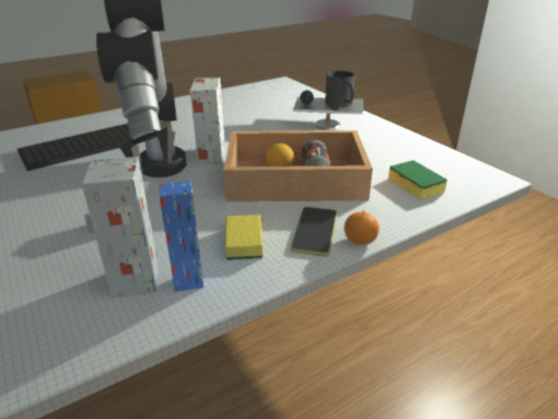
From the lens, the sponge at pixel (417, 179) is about 950 mm away.
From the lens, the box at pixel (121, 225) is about 635 mm away.
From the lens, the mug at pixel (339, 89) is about 1202 mm away.
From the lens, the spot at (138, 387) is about 1263 mm away.
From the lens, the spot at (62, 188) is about 991 mm away.
